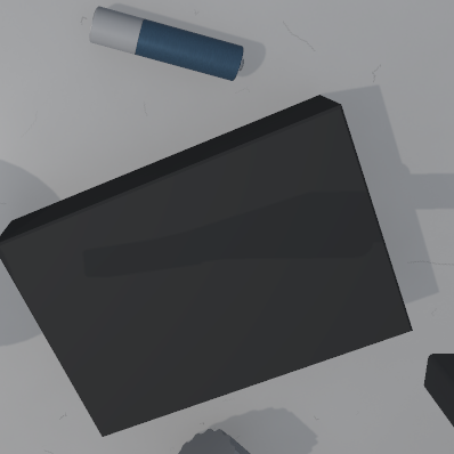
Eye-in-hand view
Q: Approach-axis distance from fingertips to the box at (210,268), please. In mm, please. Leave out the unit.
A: 44
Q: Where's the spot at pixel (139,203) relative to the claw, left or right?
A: left
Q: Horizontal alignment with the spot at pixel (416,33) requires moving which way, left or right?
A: right
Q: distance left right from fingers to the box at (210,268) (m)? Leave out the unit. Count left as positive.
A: -0.011
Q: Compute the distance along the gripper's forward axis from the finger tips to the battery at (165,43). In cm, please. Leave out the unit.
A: 5.3
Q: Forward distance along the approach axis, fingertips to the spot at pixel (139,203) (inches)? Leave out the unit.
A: 1.7
